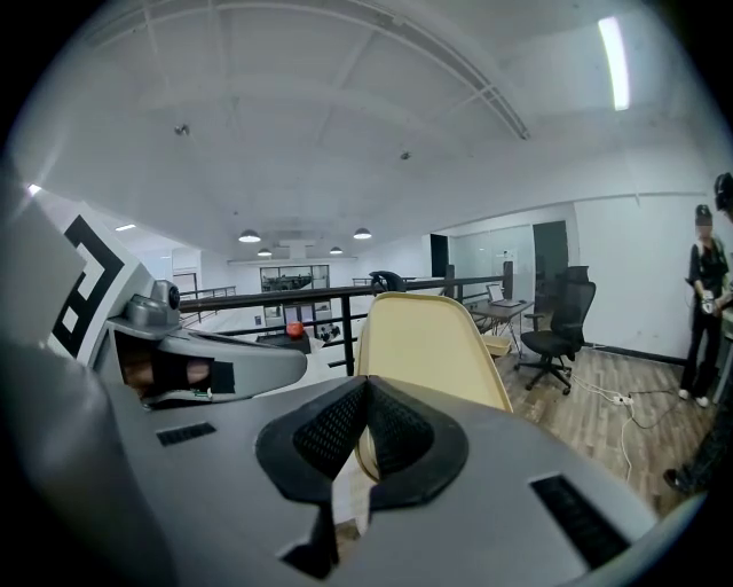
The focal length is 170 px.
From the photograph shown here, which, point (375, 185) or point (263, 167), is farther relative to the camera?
point (375, 185)

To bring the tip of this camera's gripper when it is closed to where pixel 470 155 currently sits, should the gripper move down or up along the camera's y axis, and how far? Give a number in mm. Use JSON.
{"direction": "up", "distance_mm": 2880}

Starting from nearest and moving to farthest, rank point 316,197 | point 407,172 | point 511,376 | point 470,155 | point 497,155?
1. point 511,376
2. point 497,155
3. point 470,155
4. point 407,172
5. point 316,197

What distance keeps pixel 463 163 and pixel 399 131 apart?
1.547 metres

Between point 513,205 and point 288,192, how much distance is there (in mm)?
5028

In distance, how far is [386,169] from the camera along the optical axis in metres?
3.406

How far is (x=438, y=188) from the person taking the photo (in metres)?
3.548

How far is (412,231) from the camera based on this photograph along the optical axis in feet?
14.953

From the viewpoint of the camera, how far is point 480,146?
7.959 feet

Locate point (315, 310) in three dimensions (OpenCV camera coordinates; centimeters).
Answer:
(-286.1, 96.5, 896.4)

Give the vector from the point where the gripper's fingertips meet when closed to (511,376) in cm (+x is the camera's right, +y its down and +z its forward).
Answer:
(152.0, 84.8, 132.1)

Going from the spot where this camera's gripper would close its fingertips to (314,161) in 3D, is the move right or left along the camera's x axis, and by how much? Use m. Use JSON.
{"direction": "left", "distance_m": 1.134}

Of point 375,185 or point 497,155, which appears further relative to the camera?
point 375,185

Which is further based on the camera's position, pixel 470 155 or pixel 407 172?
pixel 407 172

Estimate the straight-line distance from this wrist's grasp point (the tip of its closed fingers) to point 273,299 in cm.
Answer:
110.1

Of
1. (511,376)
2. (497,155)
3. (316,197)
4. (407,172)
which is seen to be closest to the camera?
(511,376)

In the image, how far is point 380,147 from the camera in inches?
108.34

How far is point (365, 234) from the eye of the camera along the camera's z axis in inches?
197.56

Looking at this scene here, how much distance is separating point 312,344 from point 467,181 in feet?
13.147

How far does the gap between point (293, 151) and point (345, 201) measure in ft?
7.337

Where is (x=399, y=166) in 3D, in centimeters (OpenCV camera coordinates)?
(65.9, -276.2, 330.8)

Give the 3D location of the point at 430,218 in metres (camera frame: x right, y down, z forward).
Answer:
(1.507, -1.825, 3.976)

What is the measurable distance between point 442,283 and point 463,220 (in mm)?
2427

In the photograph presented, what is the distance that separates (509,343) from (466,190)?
11.681ft

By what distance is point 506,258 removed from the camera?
2712 millimetres

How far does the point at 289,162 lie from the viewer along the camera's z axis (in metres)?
2.909

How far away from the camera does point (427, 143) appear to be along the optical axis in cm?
257.6
